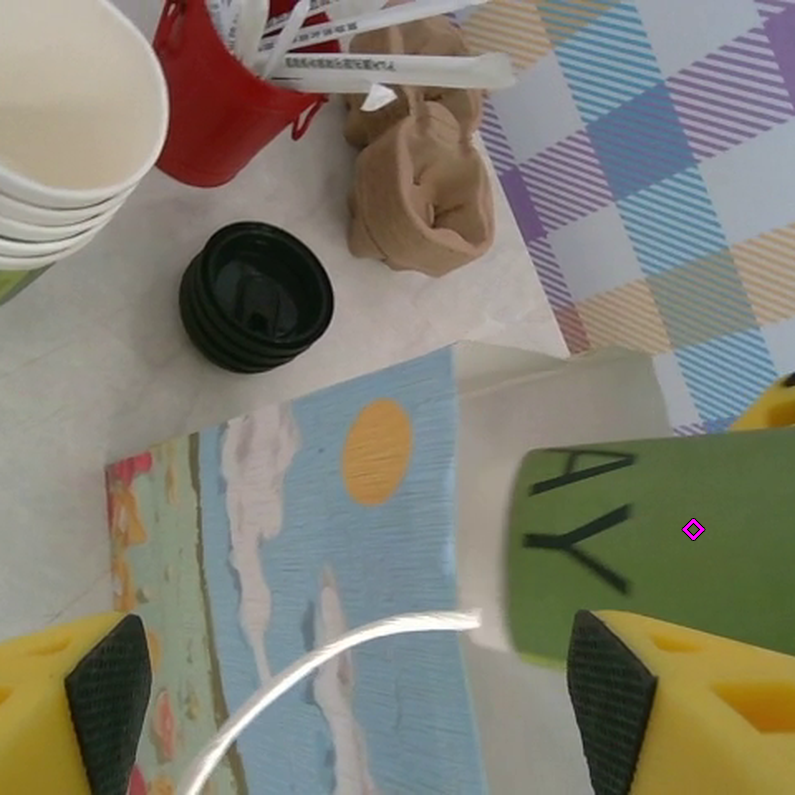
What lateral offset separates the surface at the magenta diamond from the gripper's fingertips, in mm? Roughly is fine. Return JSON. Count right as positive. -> {"right_mm": 81}
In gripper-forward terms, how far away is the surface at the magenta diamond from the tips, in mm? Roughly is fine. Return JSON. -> {"value_mm": 57}
